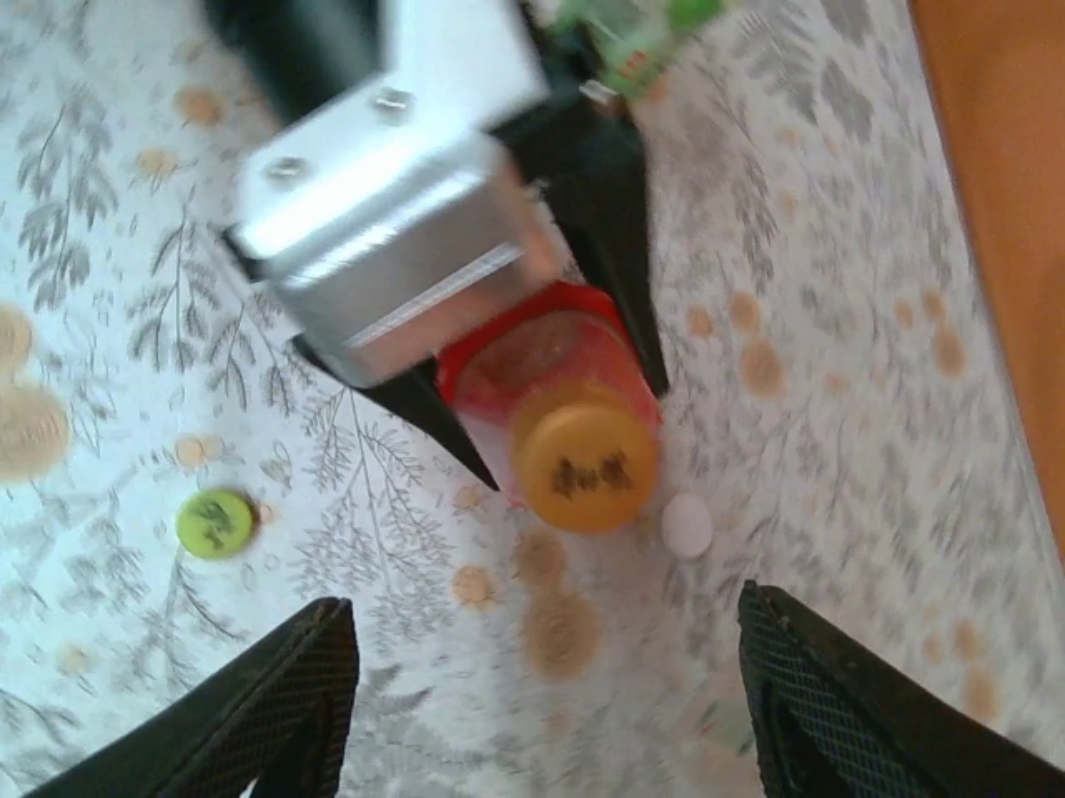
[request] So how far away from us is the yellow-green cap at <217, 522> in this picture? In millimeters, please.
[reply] Around 277 millimeters.
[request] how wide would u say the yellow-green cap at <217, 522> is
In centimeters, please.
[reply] Maybe 3.1 centimeters.
